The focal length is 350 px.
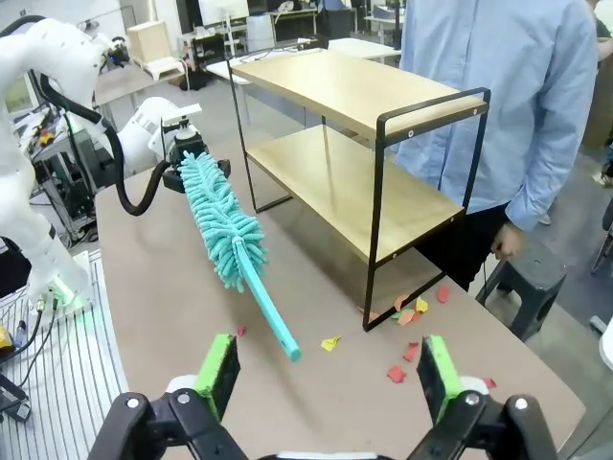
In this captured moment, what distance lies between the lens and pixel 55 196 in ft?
6.326

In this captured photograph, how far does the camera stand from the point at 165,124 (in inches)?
23.42

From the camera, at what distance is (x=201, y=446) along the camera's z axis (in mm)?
82

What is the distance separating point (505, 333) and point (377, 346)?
0.230 meters

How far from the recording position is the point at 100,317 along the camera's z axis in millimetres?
764

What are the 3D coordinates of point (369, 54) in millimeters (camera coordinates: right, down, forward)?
(393, -1144, 1918)

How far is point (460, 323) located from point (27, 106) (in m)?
3.416

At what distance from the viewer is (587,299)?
1430 mm

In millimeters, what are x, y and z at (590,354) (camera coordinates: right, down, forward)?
(1363, 556, 1181)

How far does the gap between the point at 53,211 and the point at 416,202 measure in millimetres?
2490

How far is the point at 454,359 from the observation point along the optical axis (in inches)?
19.40

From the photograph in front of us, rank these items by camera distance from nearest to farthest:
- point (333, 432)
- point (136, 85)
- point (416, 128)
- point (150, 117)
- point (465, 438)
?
point (465, 438) → point (416, 128) → point (333, 432) → point (150, 117) → point (136, 85)

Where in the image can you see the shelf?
(355,90)

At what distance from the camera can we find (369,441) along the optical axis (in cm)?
41.6

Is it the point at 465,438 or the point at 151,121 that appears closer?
the point at 465,438

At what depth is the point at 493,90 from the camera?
515mm

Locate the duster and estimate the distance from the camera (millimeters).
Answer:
(226,225), 422 millimeters

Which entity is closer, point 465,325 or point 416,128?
point 416,128

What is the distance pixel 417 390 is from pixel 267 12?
5.626 meters
